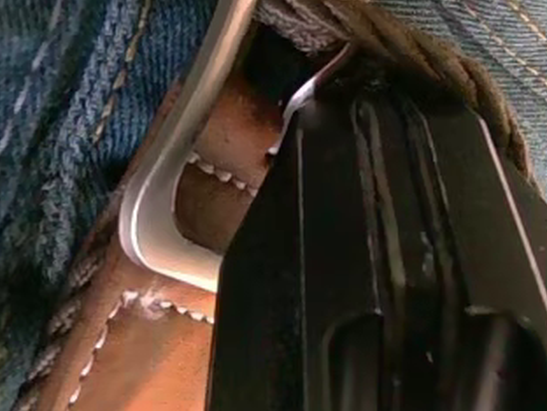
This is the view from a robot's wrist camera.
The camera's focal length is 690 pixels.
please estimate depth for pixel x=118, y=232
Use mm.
Estimated at 88 mm.
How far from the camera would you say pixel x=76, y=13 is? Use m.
About 0.081 m from the camera.
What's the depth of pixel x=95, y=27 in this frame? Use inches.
Close to 3.3 in.
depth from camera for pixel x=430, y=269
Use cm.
I'd say 6.2 cm.
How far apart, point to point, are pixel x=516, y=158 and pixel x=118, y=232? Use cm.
5.1 cm or so.
